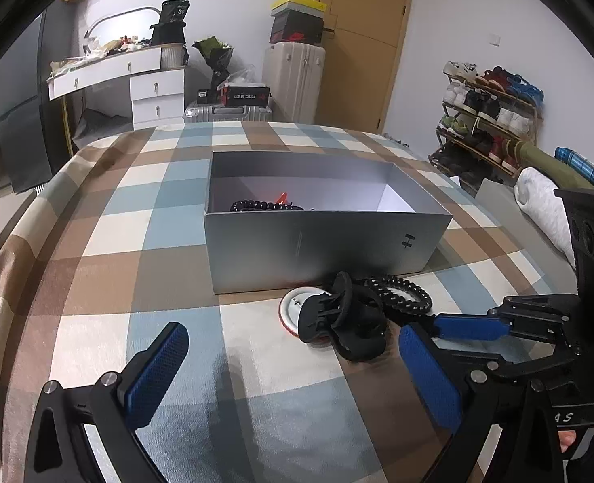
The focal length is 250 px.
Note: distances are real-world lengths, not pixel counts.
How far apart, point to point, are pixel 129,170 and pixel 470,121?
1753 millimetres.
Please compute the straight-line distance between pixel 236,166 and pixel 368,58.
2251 millimetres.
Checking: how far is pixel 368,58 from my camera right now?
1690 millimetres.
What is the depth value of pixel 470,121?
1176 millimetres.
